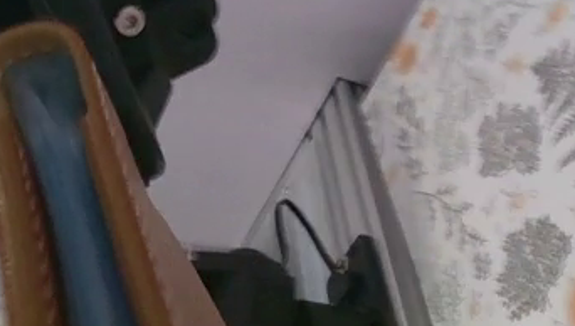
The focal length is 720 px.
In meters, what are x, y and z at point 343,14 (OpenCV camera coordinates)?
(0.055, -0.143, 0.701)

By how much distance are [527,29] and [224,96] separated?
35.6 centimetres

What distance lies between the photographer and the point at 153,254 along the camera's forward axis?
0.243ft

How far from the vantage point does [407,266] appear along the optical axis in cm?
53.4

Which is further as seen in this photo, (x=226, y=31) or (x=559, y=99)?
(x=226, y=31)

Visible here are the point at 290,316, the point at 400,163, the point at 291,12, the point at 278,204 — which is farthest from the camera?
the point at 278,204

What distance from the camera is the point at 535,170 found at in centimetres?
42.9

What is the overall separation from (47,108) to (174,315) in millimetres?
31

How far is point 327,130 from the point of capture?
0.740 meters

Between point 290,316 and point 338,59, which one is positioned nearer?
point 290,316

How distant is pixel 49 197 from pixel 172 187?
755 mm

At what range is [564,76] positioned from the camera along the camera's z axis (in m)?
0.429

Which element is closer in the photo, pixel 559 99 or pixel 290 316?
pixel 559 99

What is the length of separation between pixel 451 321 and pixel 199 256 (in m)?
0.173

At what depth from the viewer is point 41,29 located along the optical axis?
9.1 centimetres

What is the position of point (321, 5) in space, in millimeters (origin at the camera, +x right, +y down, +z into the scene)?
(34, -149, 693)

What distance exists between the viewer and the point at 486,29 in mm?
521

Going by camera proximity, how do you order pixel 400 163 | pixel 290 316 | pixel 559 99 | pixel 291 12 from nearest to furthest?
1. pixel 559 99
2. pixel 290 316
3. pixel 400 163
4. pixel 291 12

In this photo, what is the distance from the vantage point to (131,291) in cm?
6.9

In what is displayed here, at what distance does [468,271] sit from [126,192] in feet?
1.363

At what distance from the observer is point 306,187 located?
2.460 ft

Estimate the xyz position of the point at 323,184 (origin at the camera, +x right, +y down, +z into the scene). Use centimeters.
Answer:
(3.6, 2.1, 70.8)
